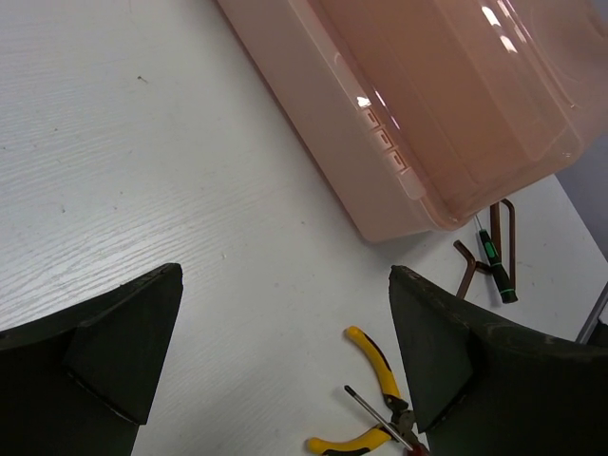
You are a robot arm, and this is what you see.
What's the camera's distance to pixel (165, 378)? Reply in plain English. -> It's 27.4 cm away.
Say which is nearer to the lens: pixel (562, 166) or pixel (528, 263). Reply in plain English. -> pixel (562, 166)
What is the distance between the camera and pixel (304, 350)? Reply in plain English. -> About 33.2 cm from the camera.
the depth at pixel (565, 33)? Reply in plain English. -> It's about 26.3 cm away.
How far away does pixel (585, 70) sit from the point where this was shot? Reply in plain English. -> Its depth is about 25.9 cm.
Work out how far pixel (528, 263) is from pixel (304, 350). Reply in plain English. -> 39.1 cm
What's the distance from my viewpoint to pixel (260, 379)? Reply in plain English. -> About 30.6 cm from the camera.
